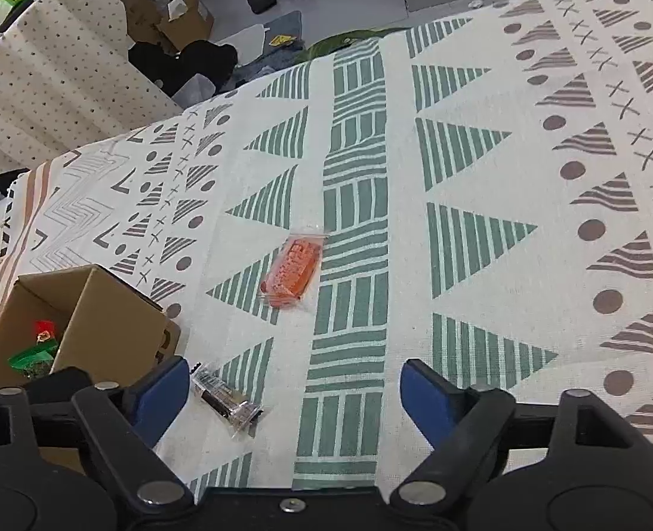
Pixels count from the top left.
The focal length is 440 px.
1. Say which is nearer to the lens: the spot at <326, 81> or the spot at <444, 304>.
The spot at <444, 304>.
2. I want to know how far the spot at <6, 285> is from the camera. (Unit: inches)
About 22.8 inches.
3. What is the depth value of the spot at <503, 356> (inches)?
About 9.2 inches from the camera.
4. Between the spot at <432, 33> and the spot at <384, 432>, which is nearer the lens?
The spot at <384, 432> is nearer the lens.
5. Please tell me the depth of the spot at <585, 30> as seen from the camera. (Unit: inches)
That's 12.0 inches.
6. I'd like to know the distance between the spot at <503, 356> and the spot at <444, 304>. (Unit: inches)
It's about 2.0 inches.
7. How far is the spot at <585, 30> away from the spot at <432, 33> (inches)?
approx 6.2 inches
